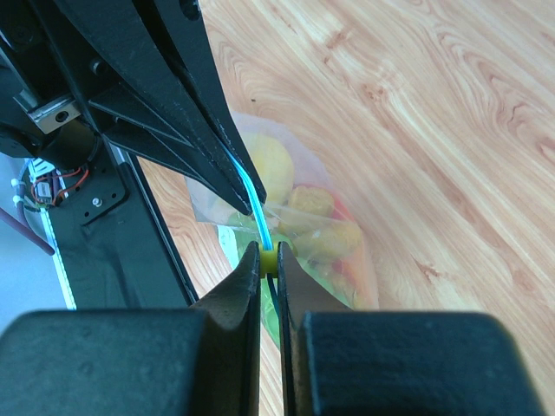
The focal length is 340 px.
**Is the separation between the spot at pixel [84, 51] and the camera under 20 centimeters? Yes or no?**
yes

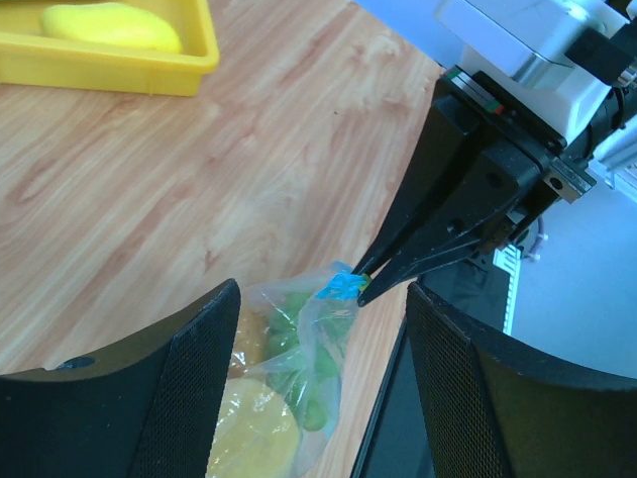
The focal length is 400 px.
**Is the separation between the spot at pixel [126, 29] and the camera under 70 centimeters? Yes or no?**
yes

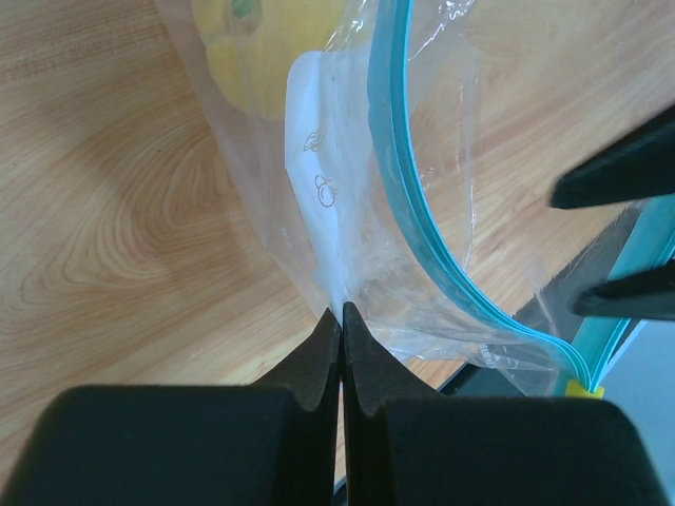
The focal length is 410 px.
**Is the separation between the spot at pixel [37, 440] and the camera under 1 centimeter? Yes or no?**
no

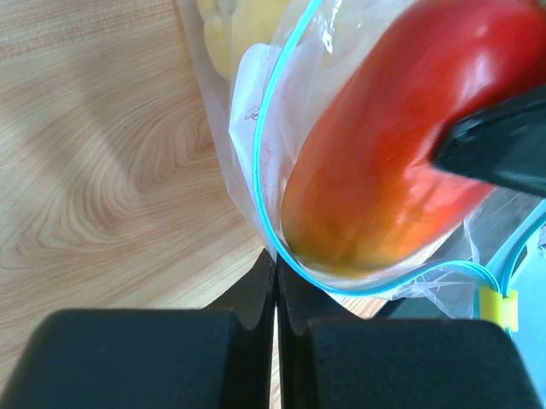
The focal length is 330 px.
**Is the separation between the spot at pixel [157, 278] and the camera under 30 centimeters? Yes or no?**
yes

